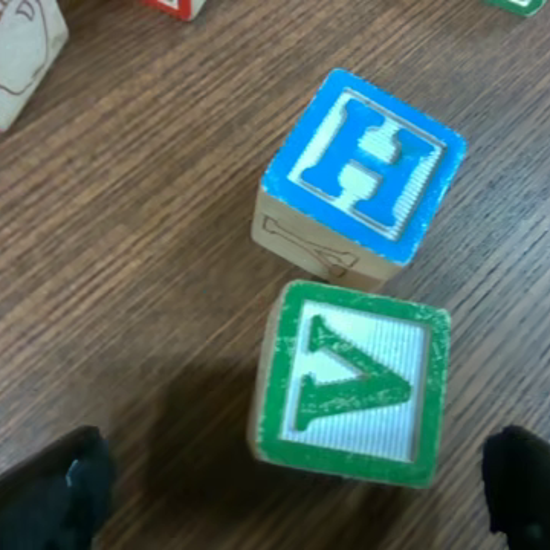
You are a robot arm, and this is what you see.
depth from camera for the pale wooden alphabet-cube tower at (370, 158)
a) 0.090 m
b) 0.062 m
a) 0.090 m
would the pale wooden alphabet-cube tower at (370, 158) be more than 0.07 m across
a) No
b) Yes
a) No
